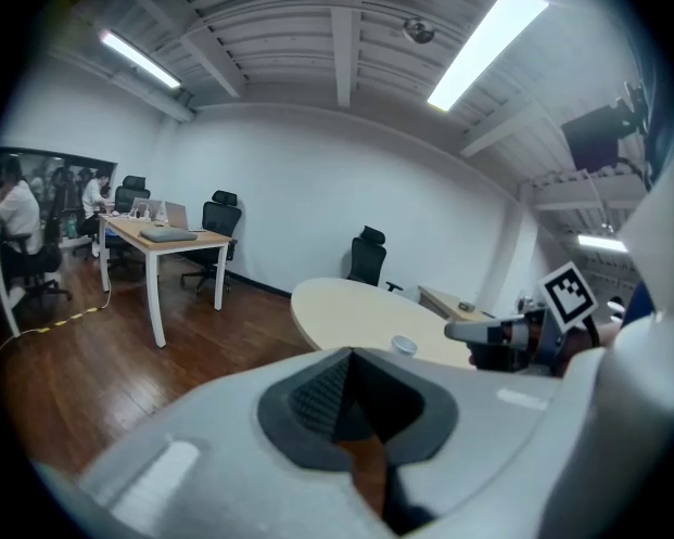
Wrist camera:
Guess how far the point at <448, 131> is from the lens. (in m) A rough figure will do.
1.41 metres
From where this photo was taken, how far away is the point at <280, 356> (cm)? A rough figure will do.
113 centimetres
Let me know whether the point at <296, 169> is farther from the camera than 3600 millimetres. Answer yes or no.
no
